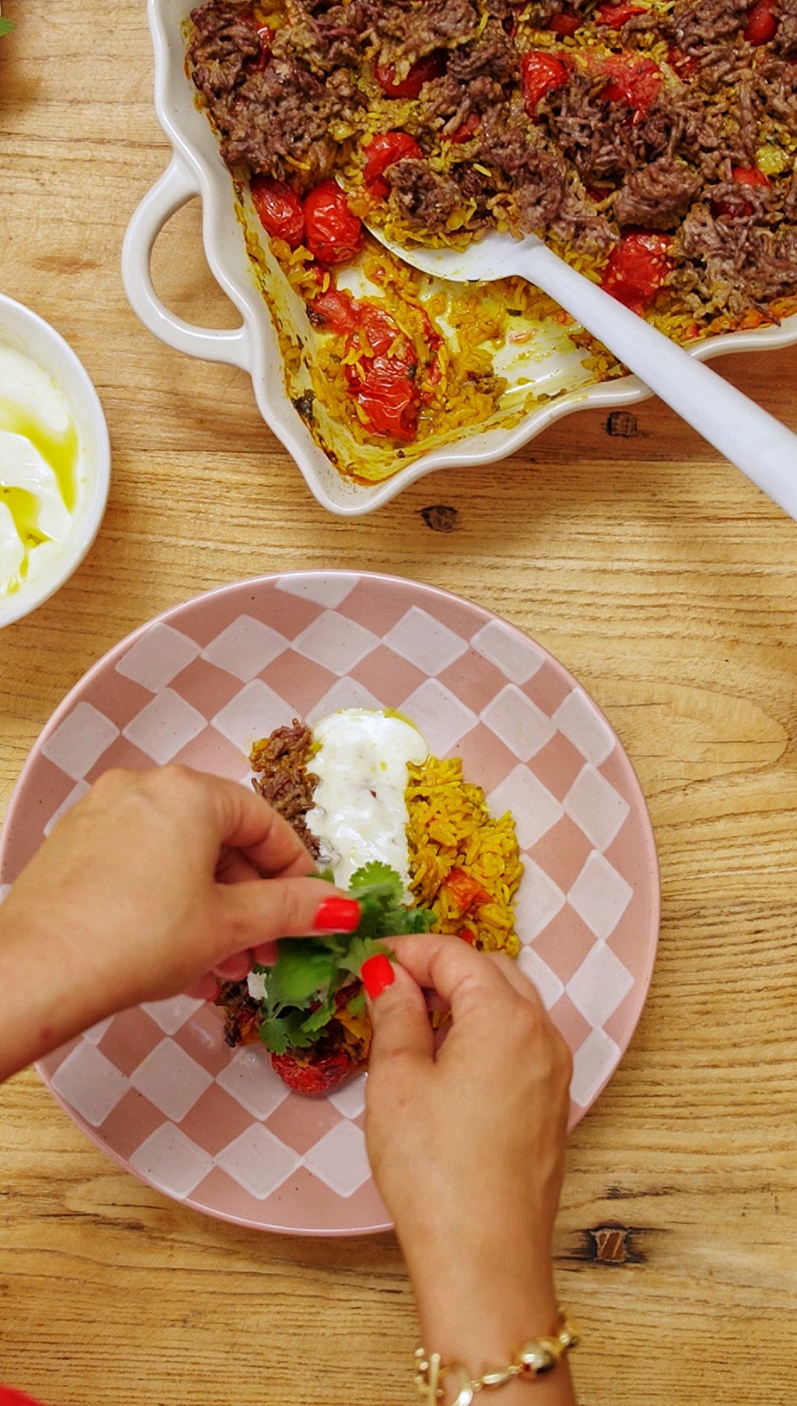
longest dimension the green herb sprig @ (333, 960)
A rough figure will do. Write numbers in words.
Eight centimetres
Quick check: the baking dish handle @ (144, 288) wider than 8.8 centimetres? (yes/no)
No
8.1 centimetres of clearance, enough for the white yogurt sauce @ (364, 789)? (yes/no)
Yes
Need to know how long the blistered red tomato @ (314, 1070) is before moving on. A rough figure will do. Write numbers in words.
Three centimetres
